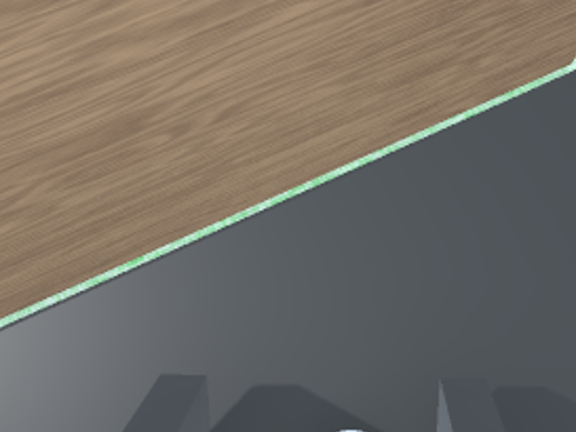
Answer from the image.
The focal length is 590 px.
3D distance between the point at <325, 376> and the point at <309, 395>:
0.7 cm
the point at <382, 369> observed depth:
17.7 cm
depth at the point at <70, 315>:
19.8 cm
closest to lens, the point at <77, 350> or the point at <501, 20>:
the point at <77, 350>
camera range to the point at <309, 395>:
17.9 cm
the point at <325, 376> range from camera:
17.9 cm
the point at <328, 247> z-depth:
19.0 cm
